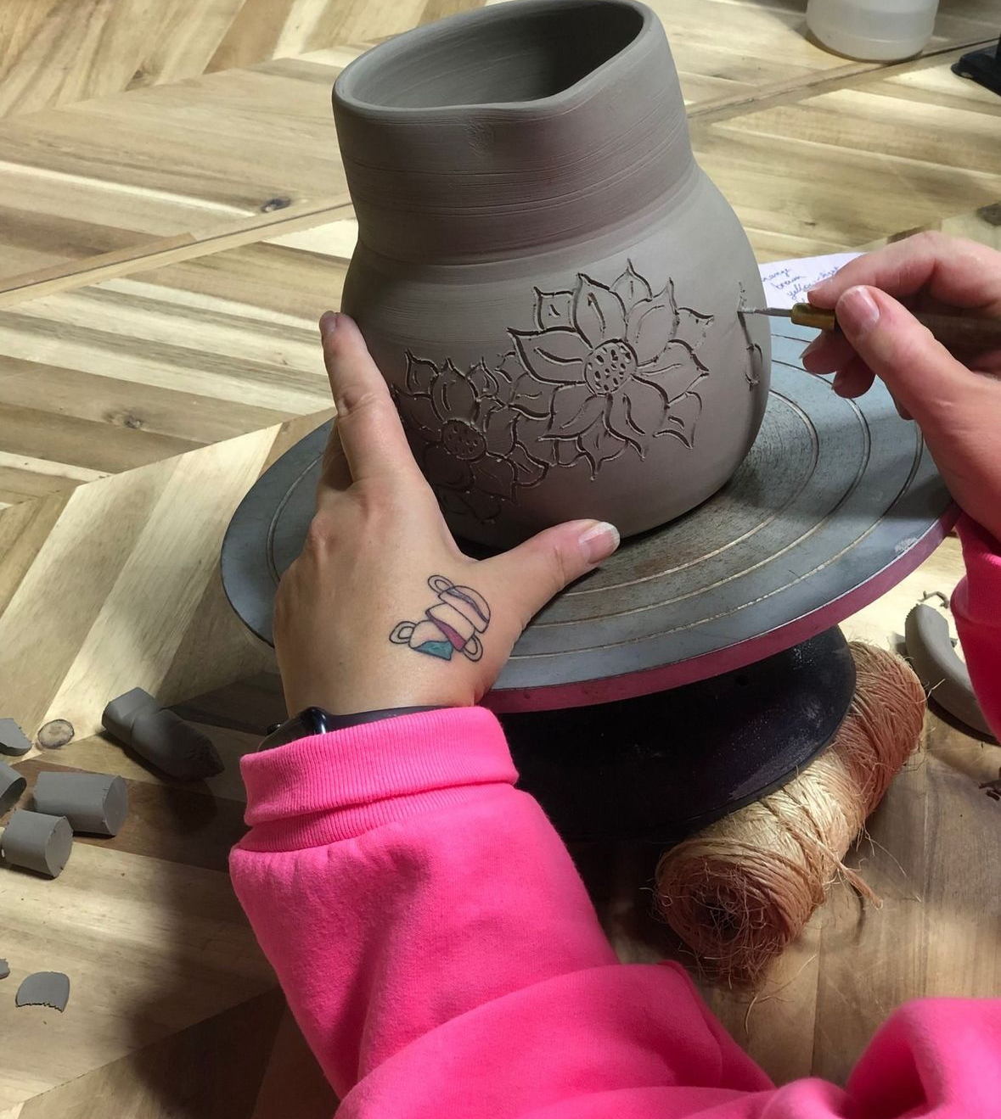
From this photo, how wide is the ball of orange twine? (Unit: cm) 6.0
Which sits further from the lens, the dark wristband or the ball of orange twine? ball of orange twine
Tell me: the pottery banding wheel seen at (698, 563) or the grey clay piece seen at (941, 667), which is nearer the camera? pottery banding wheel
